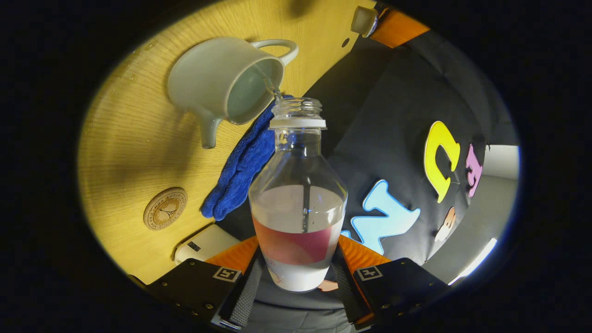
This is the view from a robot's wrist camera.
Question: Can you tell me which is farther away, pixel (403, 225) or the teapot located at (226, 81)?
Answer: Pixel (403, 225) is farther.

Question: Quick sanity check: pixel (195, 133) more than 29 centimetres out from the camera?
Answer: No

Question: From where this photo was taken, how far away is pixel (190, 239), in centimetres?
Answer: Depth: 24.6 centimetres.

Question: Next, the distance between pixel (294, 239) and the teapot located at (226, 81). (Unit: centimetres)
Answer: About 11.5 centimetres.

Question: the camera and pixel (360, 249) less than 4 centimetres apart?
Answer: No

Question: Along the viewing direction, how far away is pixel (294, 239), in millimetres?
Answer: It's 78 millimetres away.

